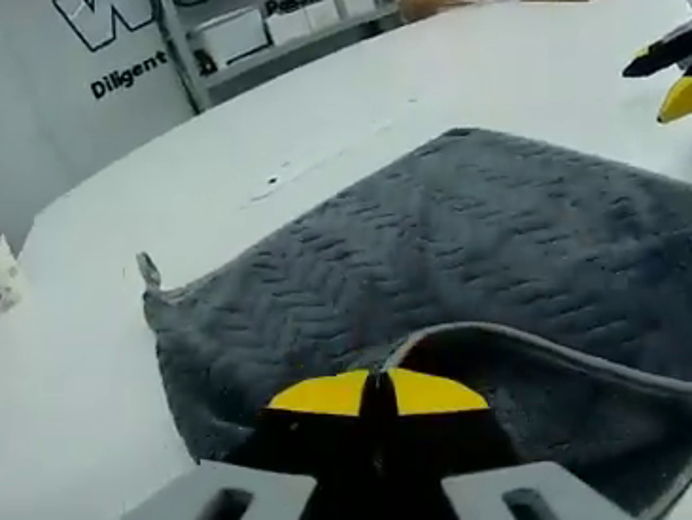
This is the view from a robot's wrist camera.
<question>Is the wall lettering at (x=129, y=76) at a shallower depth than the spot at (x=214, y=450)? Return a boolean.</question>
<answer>False</answer>
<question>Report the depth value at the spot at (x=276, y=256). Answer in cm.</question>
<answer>I'd say 31.5 cm.</answer>
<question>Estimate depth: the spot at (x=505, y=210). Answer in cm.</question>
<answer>27.0 cm from the camera.</answer>
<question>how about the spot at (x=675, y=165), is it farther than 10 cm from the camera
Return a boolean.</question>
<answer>True</answer>
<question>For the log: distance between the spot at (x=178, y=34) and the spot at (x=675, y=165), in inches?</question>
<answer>roughly 80.1 in</answer>
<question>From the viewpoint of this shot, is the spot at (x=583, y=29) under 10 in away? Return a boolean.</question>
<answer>False</answer>
